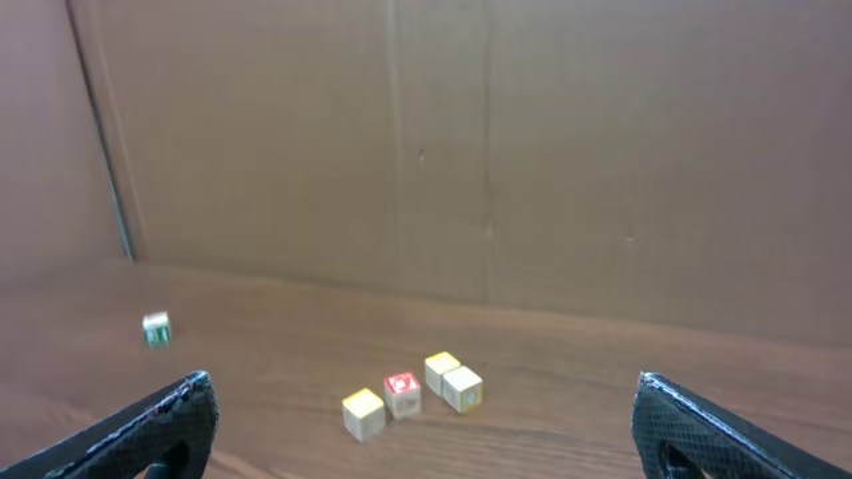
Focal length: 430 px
sideways and vertical correction to aim the gripper at the small wooden block at pixel (362, 405)? A rough figure will do. It needs 6 centimetres to the left and 25 centimetres down.
Is the gripper to the left of the red-faced cube in the image? No
What is the projected distance from the fingertips to the small wooden block at pixel (362, 405) along the approach direction? A rough figure will do. 24 centimetres or so.
